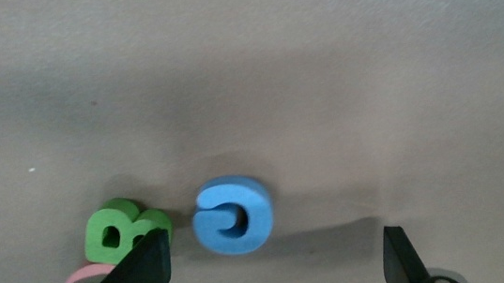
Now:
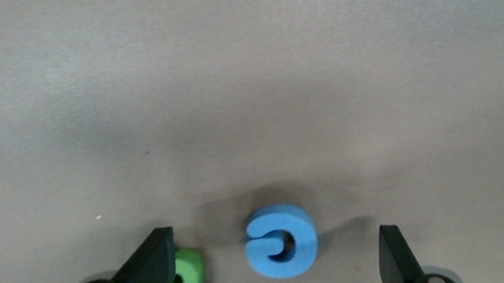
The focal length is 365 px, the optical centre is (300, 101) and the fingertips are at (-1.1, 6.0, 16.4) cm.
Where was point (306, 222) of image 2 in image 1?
[263, 197]
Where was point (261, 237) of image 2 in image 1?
[212, 209]
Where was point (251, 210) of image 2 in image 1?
[204, 178]
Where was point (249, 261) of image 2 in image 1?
[196, 234]
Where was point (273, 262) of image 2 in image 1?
[222, 237]
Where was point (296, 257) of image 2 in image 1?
[247, 233]
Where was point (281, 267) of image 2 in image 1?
[230, 243]
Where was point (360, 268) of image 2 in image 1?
[315, 251]
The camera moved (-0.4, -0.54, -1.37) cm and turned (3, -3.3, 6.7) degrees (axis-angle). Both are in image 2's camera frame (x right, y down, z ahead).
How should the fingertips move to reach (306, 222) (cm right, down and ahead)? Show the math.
In image 1: (263, 197)
Lens distortion: small
Corrected for the turn = (263, 197) rotated by (-3, 3.3, -6.7) degrees = (296, 220)
Shift in x = 296 - 306 = -10 px
Pixels from centre = 296 - 300 = -4 px
Depth = (focal length * move right - pixels from centre * move ahead) / shift = (365 * (-0.4) - (-4) * (-1.37)) / (-10) = (-146 - 5.48) / (-10) = -151.48 / (-10) = 15.1 cm
Right of the camera = (x - centre x) * depth / focal length = (306 - 300) * 15.1 / 365 = 0.2 cm
Down from the camera = (y - centre y) * depth / focal length = (222 - 101) * 15.1 / 365 = 5.0 cm
Offset = (right, down, depth) - fingertips = (0.2, 5.0, 15.1) - (-1.1, 6.0, 16.4) = (1.3, -1.0, -1.3) cm
If I closed now, would that point be between the fingertips? maybe
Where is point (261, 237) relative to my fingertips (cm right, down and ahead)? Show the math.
In image 1: (212, 209)
Lens distortion: small
Corrected for the turn = (212, 209) rotated by (-3, 3.3, -6.7) degrees = (247, 237)
Shift in x = 247 - 261 = -14 px
Pixels from centre = 247 - 300 = -53 px
Depth = (focal length * move right - pixels from centre * move ahead) / shift = (365 * (-0.4) - (-53) * (-1.37)) / (-14) = (-146 - 72.61) / (-14) = -218.61 / (-14) = 15.6 cm
Right of the camera = (x - centre x) * depth / focal length = (261 - 300) * 15.6 / 365 = -1.7 cm
Down from the camera = (y - centre y) * depth / focal length = (237 - 101) * 15.6 / 365 = 5.8 cm
Offset = (right, down, depth) - fingertips = (-1.7, 5.8, 15.6) - (-1.1, 6.0, 16.4) = (-0.6, -0.2, -0.8) cm
If I closed now, would that point be between the fingertips? yes
